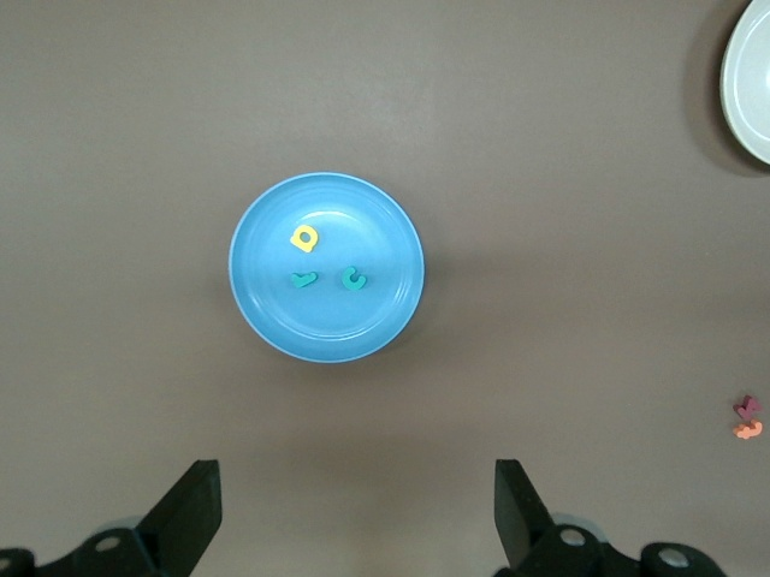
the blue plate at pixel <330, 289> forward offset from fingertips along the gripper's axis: 34 centimeters
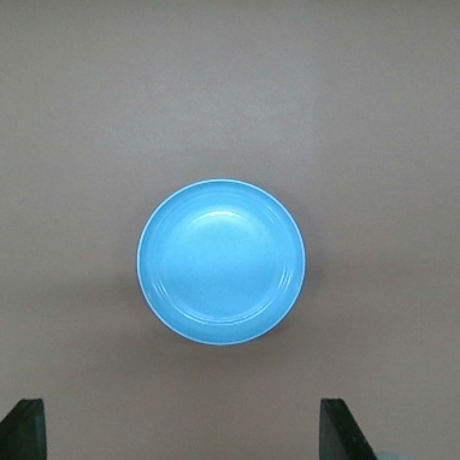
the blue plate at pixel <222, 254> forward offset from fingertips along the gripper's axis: 40 centimeters
